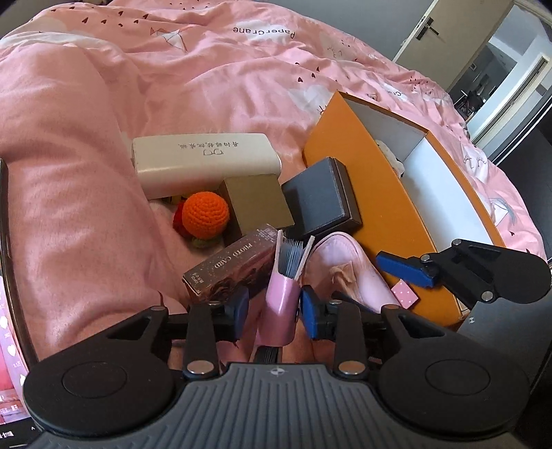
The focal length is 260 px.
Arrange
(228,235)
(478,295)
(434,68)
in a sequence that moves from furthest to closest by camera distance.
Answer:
(434,68), (228,235), (478,295)

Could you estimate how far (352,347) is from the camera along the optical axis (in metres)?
0.07

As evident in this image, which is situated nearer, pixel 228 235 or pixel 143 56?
pixel 228 235

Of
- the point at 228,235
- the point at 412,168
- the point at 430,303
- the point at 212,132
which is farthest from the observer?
the point at 412,168

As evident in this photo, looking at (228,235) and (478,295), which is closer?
(478,295)

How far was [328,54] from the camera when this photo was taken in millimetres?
723

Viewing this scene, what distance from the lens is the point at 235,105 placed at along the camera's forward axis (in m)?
0.32

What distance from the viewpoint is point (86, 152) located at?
0.13 meters

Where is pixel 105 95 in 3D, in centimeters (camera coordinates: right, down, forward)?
(-15.9, -12.4, 17.5)

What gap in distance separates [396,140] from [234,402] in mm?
437

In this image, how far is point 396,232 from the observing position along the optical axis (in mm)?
208

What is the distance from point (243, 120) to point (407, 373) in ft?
1.07

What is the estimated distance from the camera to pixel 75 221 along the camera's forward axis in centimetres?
10.1

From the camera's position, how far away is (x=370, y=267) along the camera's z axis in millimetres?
196

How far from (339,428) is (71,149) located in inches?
7.22

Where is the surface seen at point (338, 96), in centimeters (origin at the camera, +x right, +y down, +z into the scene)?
(7.7, -16.7, 28.5)

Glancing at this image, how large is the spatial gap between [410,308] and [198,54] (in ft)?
1.55

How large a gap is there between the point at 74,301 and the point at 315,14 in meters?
2.13

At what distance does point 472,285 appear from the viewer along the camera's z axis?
0.377ft

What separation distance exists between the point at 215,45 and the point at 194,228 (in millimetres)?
398

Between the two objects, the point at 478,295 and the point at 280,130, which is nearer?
the point at 478,295

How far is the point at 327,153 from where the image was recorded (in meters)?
0.31

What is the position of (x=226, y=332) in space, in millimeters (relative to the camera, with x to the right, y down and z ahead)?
(-20, 41, 96)
